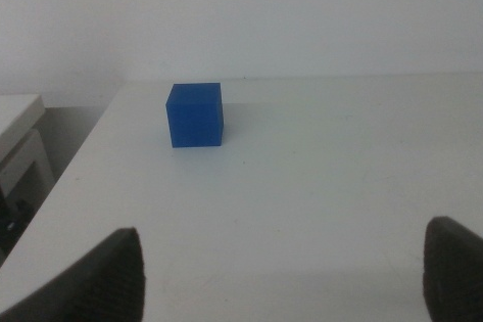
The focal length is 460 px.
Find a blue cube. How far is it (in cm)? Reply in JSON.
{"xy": [194, 103], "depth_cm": 46.5}
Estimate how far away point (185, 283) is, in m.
0.329
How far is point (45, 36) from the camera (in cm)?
63.0
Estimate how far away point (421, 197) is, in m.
0.405
